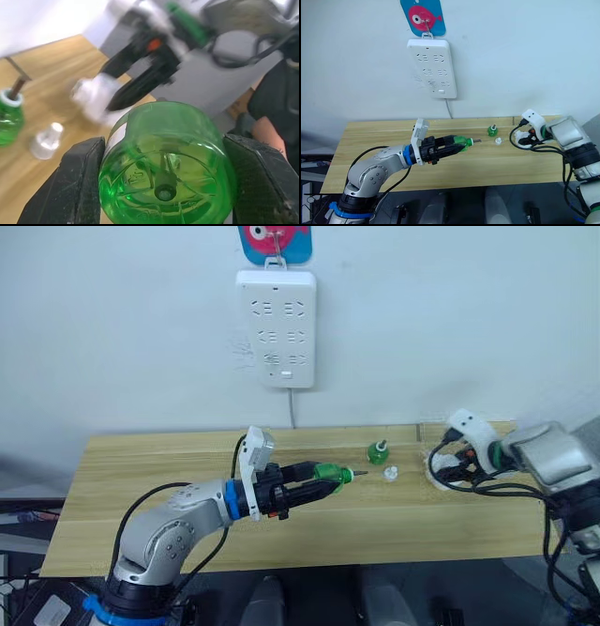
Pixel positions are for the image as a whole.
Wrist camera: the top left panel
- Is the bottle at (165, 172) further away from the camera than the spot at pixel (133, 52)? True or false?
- False
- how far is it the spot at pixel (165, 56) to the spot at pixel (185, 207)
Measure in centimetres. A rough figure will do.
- 23 cm
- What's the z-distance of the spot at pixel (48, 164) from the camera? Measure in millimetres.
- 283 mm
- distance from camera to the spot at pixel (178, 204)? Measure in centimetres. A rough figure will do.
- 9 cm
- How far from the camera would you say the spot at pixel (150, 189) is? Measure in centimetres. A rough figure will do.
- 9 cm
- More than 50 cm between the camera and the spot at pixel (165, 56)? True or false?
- False
